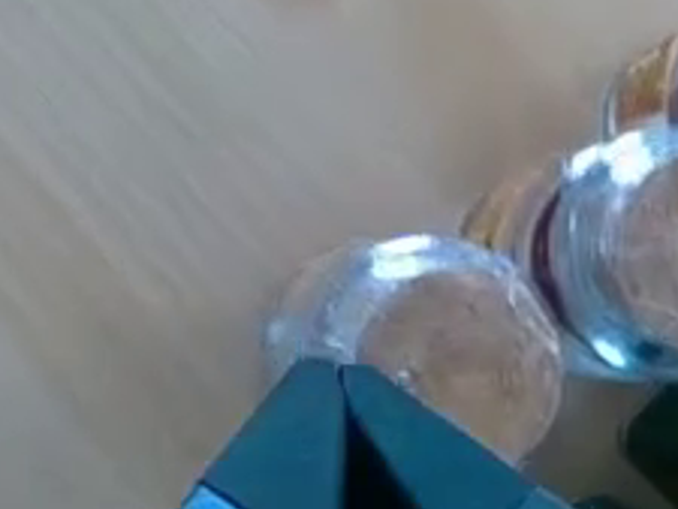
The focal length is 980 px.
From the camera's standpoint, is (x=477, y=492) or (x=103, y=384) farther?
(x=103, y=384)

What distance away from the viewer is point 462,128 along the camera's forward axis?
0.665ft

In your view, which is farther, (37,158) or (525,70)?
(525,70)

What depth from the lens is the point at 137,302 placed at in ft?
0.613

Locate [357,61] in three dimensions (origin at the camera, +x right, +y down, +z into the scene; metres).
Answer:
(0.003, -0.039, 0.199)

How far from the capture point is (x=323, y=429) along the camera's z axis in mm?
86

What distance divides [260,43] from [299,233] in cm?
3.9

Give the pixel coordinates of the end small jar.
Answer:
(426, 305)

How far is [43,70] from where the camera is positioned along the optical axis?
0.610ft

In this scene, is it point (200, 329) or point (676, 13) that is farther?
point (676, 13)

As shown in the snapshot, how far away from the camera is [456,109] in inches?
7.98

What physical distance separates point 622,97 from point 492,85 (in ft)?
0.084

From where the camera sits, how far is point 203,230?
0.625 ft

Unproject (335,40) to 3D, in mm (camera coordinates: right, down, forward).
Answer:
(-1, -44, 199)

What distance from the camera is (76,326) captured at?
18.4cm

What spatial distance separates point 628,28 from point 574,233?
0.076 meters

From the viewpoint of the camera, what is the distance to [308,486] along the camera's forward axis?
0.245 feet

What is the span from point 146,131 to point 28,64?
26 mm
